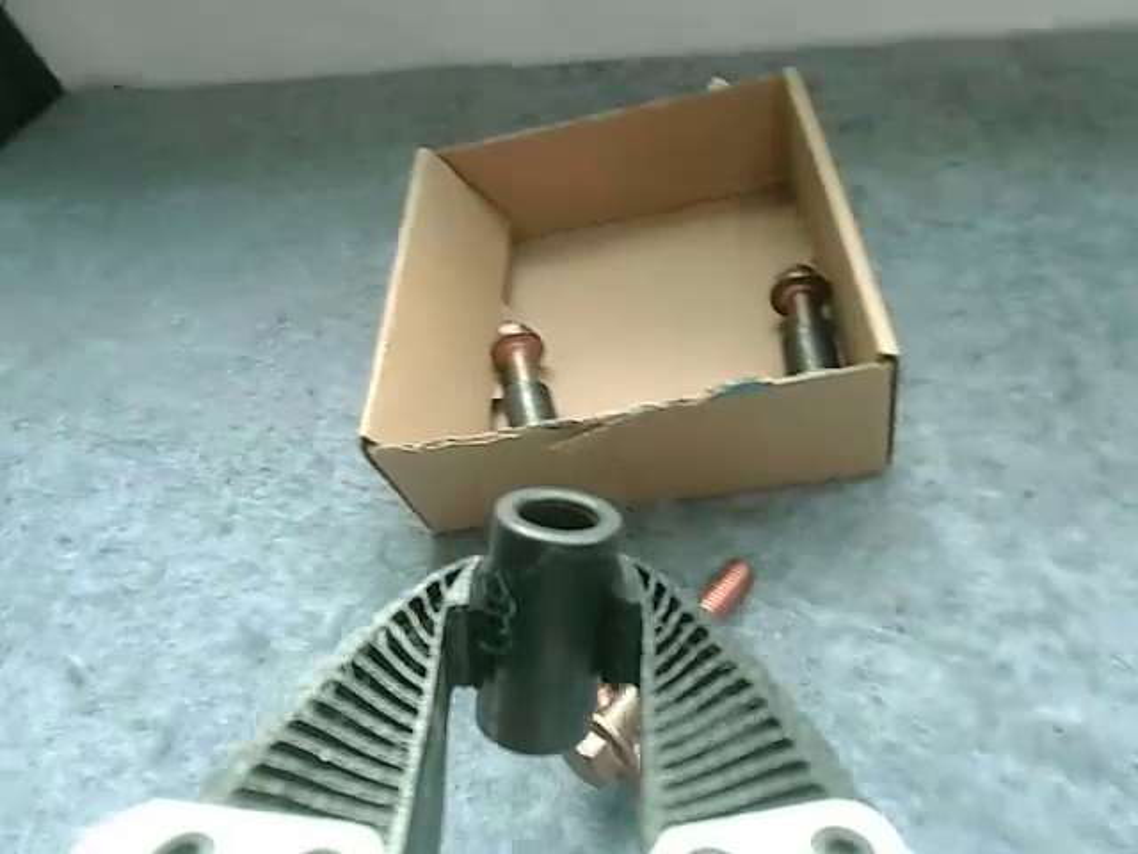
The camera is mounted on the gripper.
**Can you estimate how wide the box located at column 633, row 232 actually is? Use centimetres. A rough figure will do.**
15 cm.

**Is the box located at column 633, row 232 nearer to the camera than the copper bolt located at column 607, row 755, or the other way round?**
The copper bolt.

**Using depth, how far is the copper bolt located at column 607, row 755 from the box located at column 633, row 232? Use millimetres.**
226 mm.

